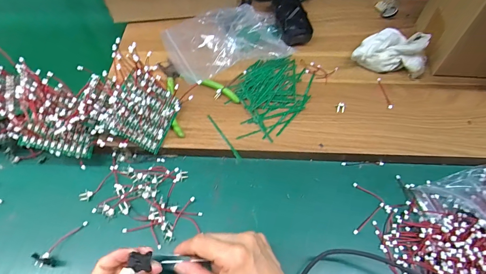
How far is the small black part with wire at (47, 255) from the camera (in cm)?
37.6
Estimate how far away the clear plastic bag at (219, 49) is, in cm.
49.1
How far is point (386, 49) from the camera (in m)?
0.438
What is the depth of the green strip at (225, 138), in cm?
42.8
